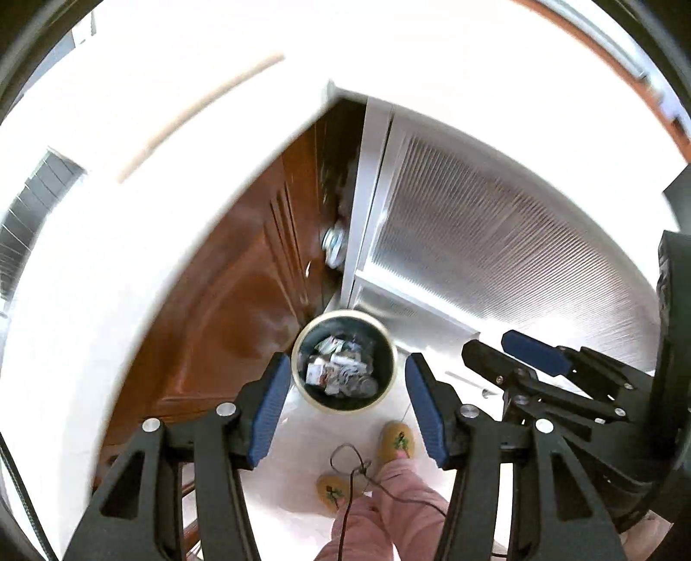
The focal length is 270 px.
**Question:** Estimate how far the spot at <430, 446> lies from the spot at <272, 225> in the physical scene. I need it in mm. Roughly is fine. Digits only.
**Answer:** 228

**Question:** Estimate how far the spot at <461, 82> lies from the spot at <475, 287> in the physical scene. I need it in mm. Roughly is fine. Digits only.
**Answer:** 275

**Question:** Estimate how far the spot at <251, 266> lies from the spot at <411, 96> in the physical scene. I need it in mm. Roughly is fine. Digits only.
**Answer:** 203

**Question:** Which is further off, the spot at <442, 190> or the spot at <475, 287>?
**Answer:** spot at <475, 287>

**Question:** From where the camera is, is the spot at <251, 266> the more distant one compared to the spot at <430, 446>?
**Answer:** Yes.

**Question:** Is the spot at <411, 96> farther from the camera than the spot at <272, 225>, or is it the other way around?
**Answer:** spot at <272, 225>

